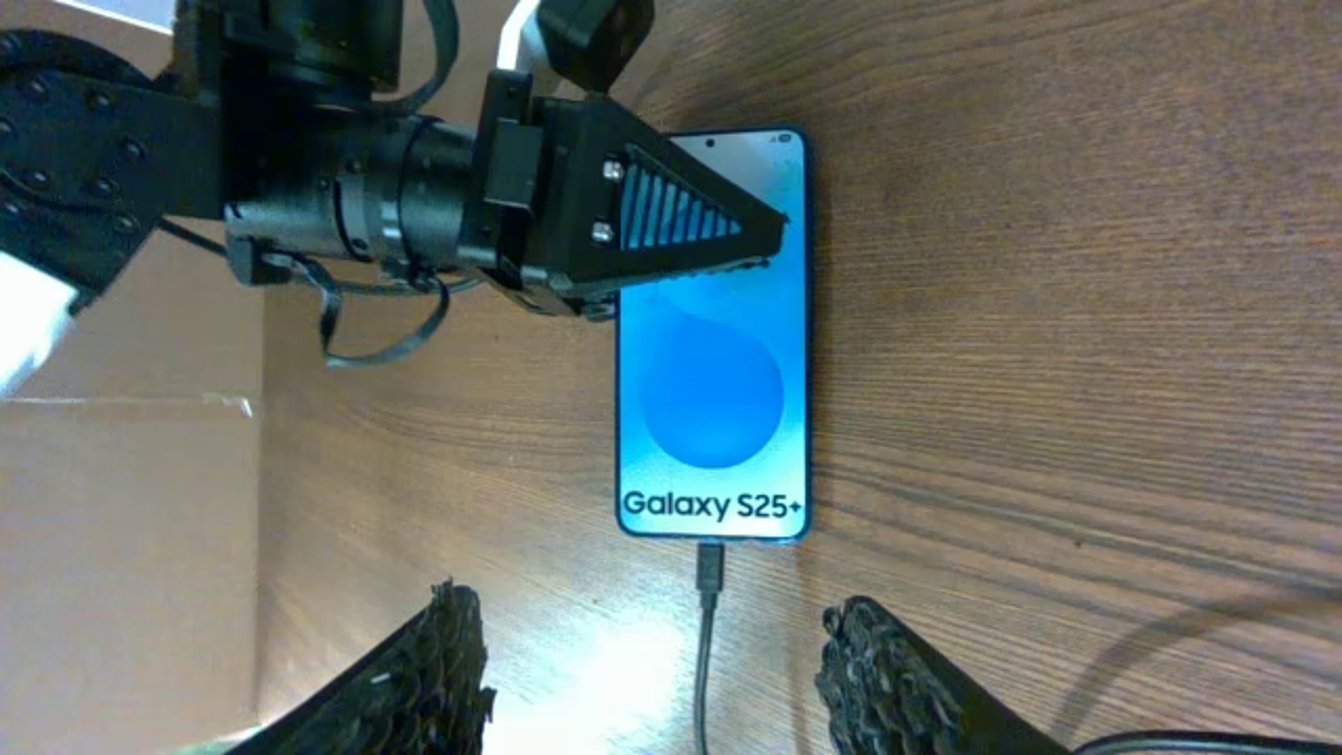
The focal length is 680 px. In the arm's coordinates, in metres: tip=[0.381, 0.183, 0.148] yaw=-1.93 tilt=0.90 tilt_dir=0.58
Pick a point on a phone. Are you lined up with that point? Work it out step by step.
Phone: at (709, 328)
Going straight down, the gripper lands at: (1037, 509)
Offset right in the picture ~ -0.109 m
Offset up in the picture ~ 0.062 m
Picture right, in the arm's axes = (cos(yaw), sin(yaw)) = (cos(-1.93), sin(-1.93)) = (-0.352, -0.936)
Picture up, in the arm's axes = (-sin(yaw), cos(yaw)) = (0.936, -0.352)
Move = offset right * picture right + offset up * picture up = -0.109 * (-0.352, -0.936) + 0.062 * (0.936, -0.352) = (0.096, 0.080) m
New position = tip + move = (0.381, 0.183) + (0.096, 0.080) = (0.477, 0.263) m
Length of the move = sqrt(0.096**2 + 0.080**2) = 0.125 m
Lined up (within 0.02 m)? 0.125 >= 0.02, so no
